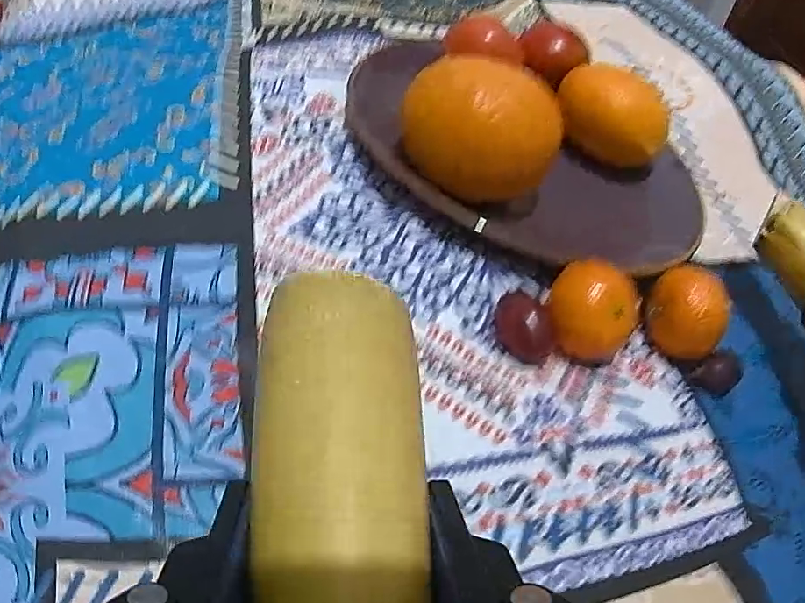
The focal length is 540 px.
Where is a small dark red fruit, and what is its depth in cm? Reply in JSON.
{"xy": [518, 318], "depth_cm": 17.8}
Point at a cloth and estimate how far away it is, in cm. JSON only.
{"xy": [60, 203], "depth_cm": 21.2}
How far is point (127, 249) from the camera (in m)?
0.20
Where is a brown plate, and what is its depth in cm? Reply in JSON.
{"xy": [636, 219], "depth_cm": 23.1}
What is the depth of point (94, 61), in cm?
30.1
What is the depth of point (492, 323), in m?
0.19
